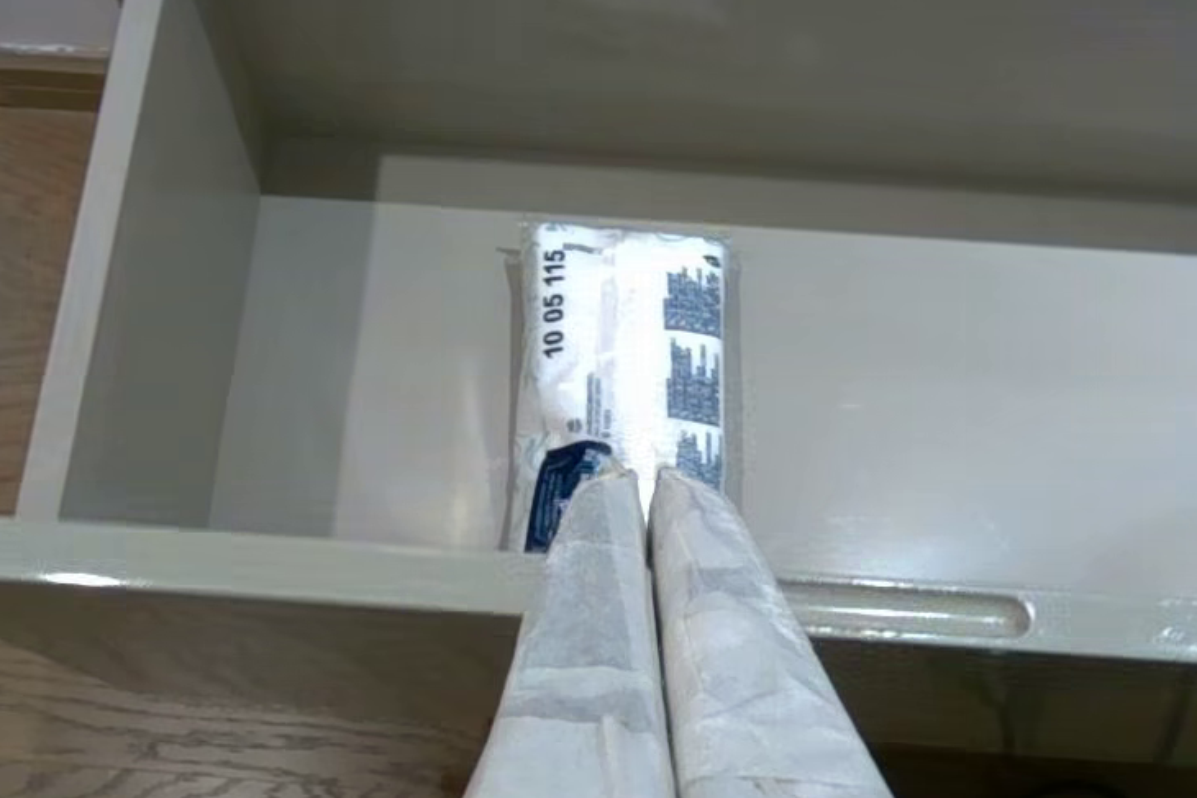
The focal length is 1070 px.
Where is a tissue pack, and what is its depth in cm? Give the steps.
Position in the image: (618, 349)
Edges: (518, 385), (727, 396)
Size in pixels = √((727 - 518)² + (396 - 385)²) = 209 px
True size ≈ 10.1 cm
Distance = focal length · true size / size in pixels = 1070 · 10.1 / 209 = 51.7 cm
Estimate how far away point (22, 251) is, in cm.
103.6
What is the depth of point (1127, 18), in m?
0.461
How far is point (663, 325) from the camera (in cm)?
51.6
